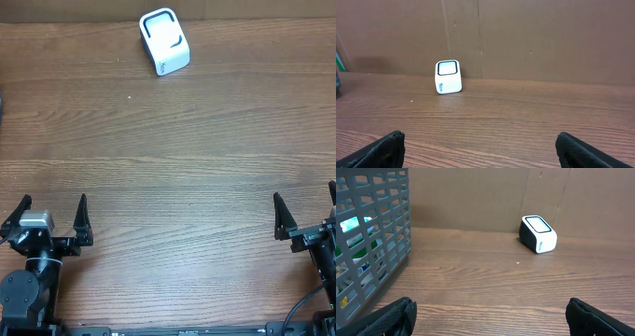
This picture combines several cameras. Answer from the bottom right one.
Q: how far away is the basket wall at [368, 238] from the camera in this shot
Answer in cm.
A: It's about 21.9cm away.
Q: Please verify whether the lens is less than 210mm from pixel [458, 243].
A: no
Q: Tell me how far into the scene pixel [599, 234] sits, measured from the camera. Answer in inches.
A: It's 25.6in away.
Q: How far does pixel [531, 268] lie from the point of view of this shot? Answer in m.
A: Maybe 0.422m.
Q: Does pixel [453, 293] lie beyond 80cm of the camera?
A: no
